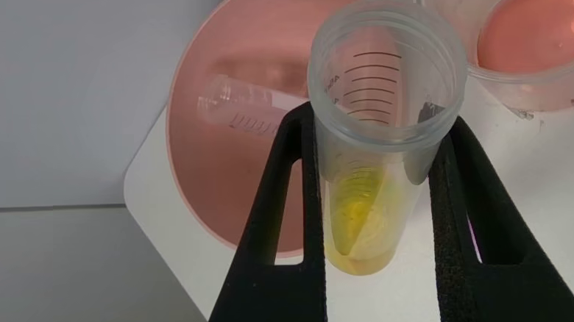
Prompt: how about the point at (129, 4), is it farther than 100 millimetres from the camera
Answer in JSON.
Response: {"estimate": true}

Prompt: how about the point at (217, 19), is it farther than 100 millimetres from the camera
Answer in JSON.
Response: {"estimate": true}

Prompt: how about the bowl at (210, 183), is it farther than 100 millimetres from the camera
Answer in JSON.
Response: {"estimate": true}

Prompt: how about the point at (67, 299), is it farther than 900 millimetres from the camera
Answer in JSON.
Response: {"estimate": false}

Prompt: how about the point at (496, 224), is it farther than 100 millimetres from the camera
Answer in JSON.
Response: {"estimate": false}

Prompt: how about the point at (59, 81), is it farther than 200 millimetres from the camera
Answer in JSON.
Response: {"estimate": true}

